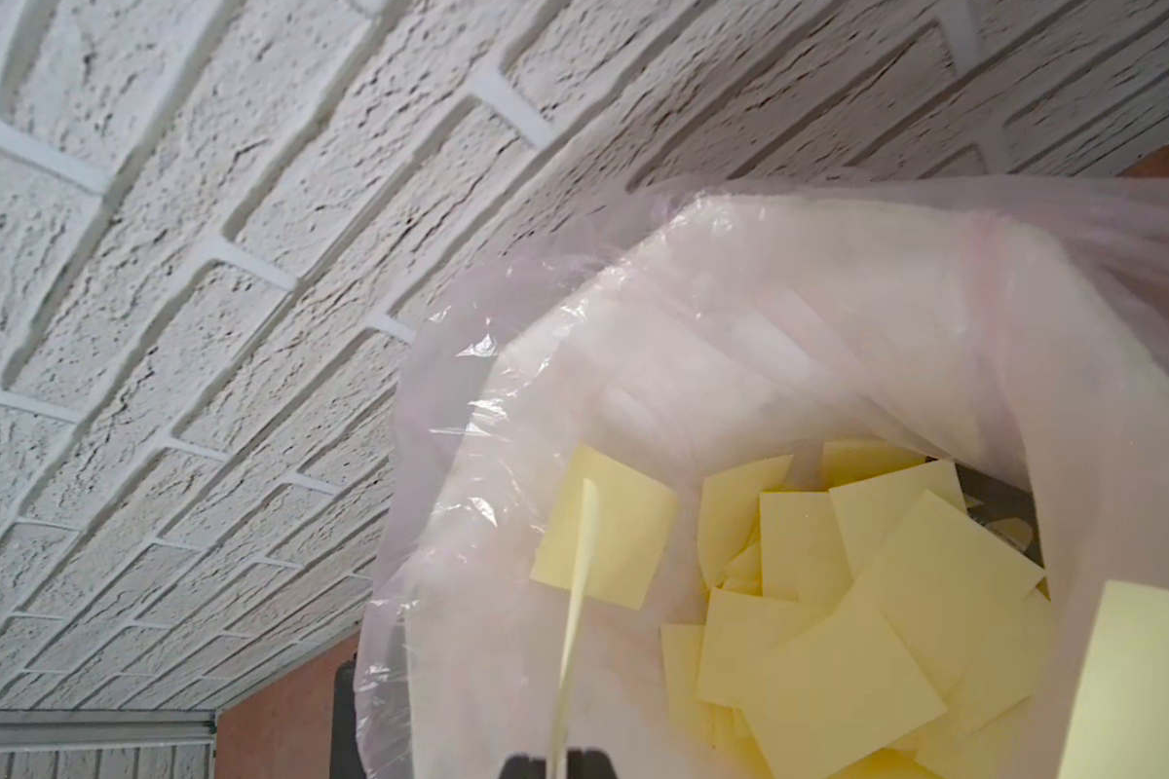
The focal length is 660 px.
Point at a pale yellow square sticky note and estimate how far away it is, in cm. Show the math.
Position in the image: (835, 692)
Endpoints: (753, 733), (904, 649)
Size in the image = sqrt((904 - 753)**2 + (733 - 649)**2) = 173 px
Actual size ~ 7.0 cm
Depth = focal length * actual size / size in the image = 660 * 7.0 / 173 = 26.7 cm
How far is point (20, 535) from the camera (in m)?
0.485
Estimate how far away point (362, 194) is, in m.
0.312
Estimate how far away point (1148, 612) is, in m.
0.106
